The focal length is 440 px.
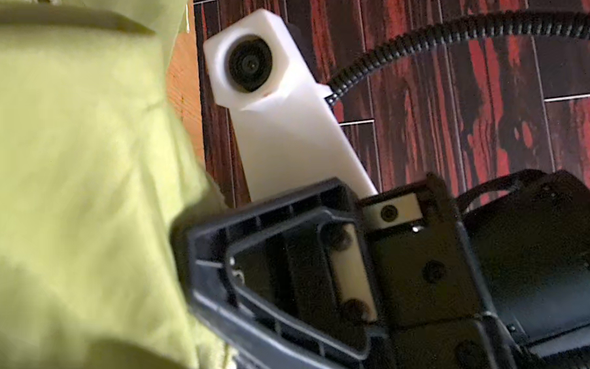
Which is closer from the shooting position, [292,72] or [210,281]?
[210,281]

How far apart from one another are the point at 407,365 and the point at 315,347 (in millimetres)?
35

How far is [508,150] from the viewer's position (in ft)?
2.37

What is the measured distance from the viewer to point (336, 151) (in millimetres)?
185

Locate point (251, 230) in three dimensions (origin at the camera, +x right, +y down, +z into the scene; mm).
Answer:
(-12, 11, 118)

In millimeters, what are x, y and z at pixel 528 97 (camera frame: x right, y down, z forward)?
(317, -121, 723)

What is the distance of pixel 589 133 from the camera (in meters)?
0.72

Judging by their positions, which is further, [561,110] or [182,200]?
[561,110]

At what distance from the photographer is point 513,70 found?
0.72 meters

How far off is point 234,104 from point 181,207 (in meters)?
0.09

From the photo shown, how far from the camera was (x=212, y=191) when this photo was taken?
0.380ft

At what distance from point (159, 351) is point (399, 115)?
0.67 m

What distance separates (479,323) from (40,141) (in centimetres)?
12.7

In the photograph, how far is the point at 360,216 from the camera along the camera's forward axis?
0.17 meters

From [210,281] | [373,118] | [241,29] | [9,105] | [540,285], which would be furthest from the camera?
[373,118]

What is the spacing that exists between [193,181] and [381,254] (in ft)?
0.26

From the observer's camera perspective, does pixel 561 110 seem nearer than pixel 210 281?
No

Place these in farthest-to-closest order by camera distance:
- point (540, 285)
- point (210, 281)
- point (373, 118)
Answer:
1. point (373, 118)
2. point (540, 285)
3. point (210, 281)

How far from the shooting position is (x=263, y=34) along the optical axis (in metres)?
0.17

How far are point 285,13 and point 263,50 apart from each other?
592 mm

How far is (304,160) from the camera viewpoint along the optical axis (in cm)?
18.6

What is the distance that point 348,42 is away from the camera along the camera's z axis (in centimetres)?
72.3

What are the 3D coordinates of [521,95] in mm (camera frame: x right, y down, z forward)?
(308, -123, 723)
